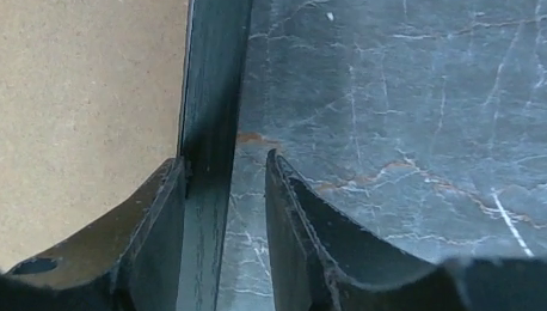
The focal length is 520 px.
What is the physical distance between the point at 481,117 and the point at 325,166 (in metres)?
0.05

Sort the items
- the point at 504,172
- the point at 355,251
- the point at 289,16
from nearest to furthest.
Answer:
the point at 355,251
the point at 289,16
the point at 504,172

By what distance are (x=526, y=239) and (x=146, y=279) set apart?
0.14 metres

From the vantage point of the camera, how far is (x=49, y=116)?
0.15 meters

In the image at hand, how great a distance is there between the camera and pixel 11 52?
141 mm

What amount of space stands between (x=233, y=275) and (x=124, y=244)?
0.329 feet

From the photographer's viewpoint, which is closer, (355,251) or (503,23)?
(355,251)

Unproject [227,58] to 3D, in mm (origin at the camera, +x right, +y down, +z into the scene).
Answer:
(-13, -28, 144)

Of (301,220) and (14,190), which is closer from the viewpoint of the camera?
(301,220)

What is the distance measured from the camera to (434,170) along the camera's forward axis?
0.17 metres

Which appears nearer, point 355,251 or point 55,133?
point 355,251

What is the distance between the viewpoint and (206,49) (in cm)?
14.3

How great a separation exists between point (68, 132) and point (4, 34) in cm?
3.4

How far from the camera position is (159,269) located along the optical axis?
0.293ft

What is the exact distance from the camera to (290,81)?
15.4 cm

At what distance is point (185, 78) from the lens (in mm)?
147

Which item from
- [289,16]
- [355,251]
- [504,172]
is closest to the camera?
[355,251]

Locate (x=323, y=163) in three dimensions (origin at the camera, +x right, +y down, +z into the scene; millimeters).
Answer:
(15, 2, 164)

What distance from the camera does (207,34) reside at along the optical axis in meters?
0.14

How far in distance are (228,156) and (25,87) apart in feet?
0.21

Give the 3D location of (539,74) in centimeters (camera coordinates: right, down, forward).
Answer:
(7.7, -2.4, 15.5)

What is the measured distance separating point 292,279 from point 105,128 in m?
0.09

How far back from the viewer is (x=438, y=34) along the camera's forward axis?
14.9 centimetres
